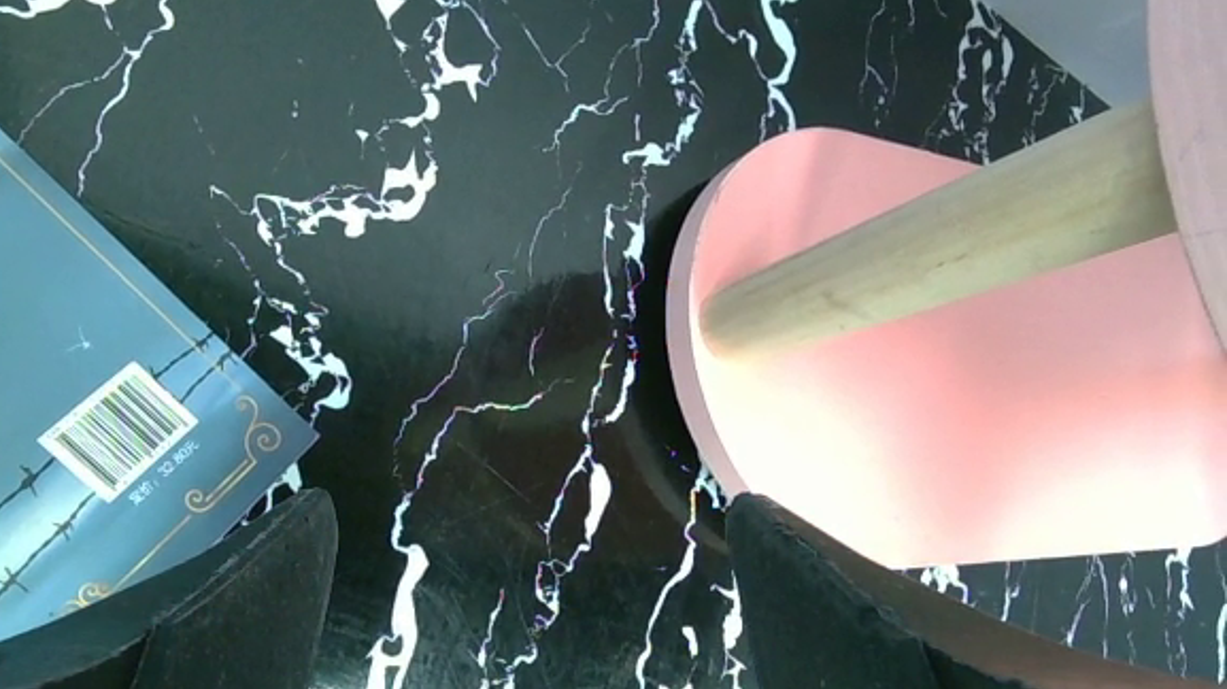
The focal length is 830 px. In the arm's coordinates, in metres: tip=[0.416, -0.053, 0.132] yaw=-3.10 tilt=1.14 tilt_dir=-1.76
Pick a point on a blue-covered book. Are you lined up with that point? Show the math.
Blue-covered book: pixel (66, 434)
Spot straight below the gripper: (364, 547)
Offset right in the image ≈ -0.082 m
Offset up in the image ≈ 0.024 m
Image right, in the arm's axes = (cos(yaw), sin(yaw)) = (cos(-3.10), sin(-3.10)) = (-0.999, -0.042)
Image up, in the arm's axes = (-sin(yaw), cos(yaw)) = (0.042, -0.999)
Move = offset right × image right + offset up × image up = -0.082 × (-0.999, -0.042) + 0.024 × (0.042, -0.999) = (0.083, -0.021) m
Goal = tip + move = (0.416, -0.053) + (0.083, -0.021) = (0.499, -0.074) m
Length of the move = √(0.083² + (-0.021)²) = 0.086 m
Lined up (within 0.02 m)? 0.086 ≥ 0.02, so no
